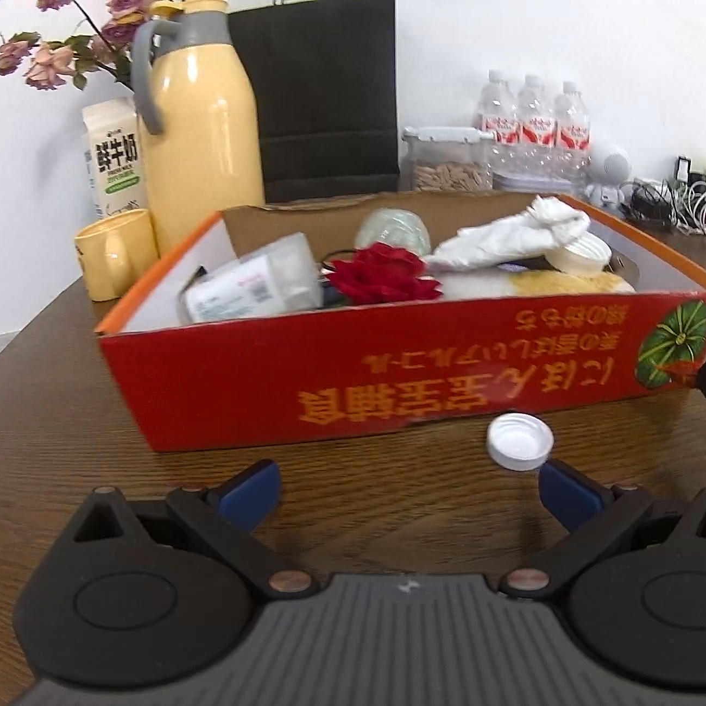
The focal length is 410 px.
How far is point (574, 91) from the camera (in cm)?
50.2
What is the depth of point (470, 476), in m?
0.169
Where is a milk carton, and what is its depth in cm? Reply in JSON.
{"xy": [113, 156], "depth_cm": 36.0}
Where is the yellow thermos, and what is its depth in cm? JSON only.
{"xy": [202, 118], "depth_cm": 30.7}
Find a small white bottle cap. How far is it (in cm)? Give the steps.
Pixel: (520, 441)
Opposite edges: (486, 435), (552, 449)
Apparent span = sqrt((552 - 486)^2 + (449 - 435)^2) = 67 px
True span: about 3.0 cm
Distance = focal length * true span / apparent span = 410 * 3.0 / 67 = 18.4 cm
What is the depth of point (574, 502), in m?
0.108
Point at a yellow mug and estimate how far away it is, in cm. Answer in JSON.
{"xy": [116, 252], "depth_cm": 29.2}
